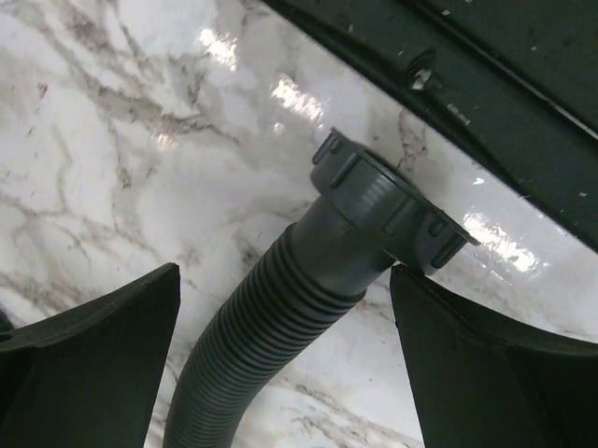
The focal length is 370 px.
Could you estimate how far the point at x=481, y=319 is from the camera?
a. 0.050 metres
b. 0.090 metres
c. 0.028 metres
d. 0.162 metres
b. 0.090 metres
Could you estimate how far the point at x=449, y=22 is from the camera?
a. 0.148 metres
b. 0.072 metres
a. 0.148 metres
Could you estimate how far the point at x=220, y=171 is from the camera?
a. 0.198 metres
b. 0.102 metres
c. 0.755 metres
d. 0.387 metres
a. 0.198 metres
